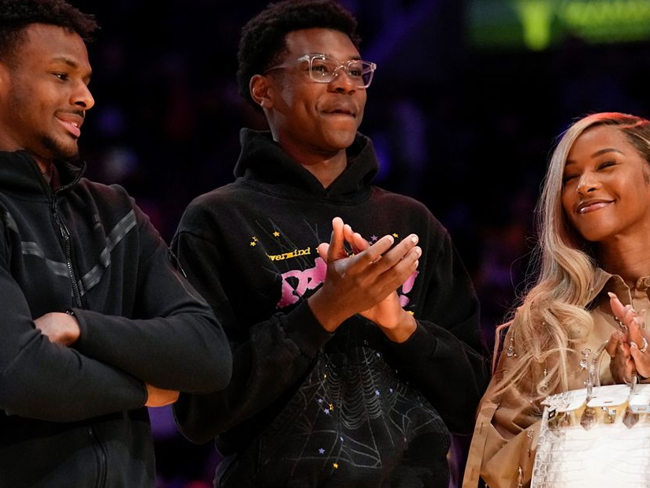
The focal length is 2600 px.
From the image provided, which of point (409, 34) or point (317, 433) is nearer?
point (317, 433)

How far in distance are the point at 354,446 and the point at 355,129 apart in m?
1.37

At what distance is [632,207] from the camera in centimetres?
798

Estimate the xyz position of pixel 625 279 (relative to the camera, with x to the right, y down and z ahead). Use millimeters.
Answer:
(932, 110, 8055)

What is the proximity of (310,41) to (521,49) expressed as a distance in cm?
1767

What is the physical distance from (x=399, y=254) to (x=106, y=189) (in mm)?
795

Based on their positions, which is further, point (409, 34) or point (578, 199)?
point (409, 34)

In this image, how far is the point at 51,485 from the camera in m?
5.86

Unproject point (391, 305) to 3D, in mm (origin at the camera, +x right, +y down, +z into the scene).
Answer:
(187, 172, 7258)

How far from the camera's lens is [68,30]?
680 cm

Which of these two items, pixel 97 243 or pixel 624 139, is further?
pixel 624 139

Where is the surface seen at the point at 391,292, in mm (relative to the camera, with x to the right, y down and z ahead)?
(184, 134, 7156)

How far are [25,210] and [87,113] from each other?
638 inches

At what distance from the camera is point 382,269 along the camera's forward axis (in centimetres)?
691

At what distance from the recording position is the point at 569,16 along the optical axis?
86.8 ft

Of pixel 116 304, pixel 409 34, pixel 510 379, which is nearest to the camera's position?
pixel 116 304

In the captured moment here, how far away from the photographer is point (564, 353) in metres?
7.52

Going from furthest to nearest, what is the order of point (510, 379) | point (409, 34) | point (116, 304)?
point (409, 34)
point (510, 379)
point (116, 304)

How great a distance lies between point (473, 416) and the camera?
26.1ft

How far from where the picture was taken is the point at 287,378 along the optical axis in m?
7.18

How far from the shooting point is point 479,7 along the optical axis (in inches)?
1065

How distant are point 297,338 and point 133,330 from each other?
119 cm

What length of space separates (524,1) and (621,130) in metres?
18.7
